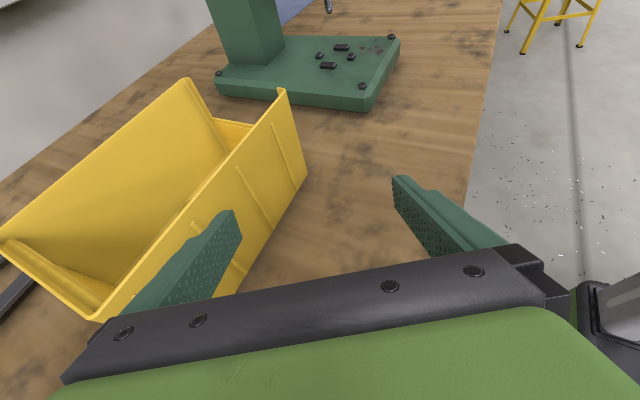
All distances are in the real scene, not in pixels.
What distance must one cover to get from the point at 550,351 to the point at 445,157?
32.6 cm

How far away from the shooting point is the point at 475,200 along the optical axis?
1.274m

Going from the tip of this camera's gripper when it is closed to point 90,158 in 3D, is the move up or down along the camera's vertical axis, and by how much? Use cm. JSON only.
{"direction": "up", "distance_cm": 4.6}

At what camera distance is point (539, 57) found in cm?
183.5

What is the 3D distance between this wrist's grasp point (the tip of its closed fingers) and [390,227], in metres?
0.136

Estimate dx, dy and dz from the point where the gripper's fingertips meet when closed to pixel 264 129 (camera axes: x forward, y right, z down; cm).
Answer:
(6.1, -4.8, -7.2)

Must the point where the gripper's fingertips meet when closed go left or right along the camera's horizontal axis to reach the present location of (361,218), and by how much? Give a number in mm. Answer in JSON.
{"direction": "right", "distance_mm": 52}

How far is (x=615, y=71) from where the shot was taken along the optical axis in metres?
1.624

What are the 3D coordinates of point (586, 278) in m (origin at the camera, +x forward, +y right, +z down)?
(1.001, 1.009, 0.297)

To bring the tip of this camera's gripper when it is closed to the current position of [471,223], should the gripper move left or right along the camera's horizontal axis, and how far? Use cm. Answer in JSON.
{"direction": "right", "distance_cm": 6.4}

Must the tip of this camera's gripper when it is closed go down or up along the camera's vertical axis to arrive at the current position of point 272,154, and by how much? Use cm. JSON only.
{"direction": "up", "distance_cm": 5.2}

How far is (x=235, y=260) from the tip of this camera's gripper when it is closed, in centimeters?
11.7

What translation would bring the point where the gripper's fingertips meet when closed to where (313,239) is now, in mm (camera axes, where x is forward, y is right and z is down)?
(114, -3, 39)

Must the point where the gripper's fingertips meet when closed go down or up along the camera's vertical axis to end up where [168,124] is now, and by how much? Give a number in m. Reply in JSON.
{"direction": "up", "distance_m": 0.096}

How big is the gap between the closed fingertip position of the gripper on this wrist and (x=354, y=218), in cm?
12.9

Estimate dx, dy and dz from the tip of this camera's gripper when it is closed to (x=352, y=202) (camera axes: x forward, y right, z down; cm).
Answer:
(13.4, 4.3, -0.3)

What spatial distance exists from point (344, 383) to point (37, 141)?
79.7 cm

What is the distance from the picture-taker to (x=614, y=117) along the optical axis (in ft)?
4.660

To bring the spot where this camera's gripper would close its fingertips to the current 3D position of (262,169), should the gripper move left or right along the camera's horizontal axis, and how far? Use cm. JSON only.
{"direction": "left", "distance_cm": 5.3}

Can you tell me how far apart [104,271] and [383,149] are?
14.29 inches
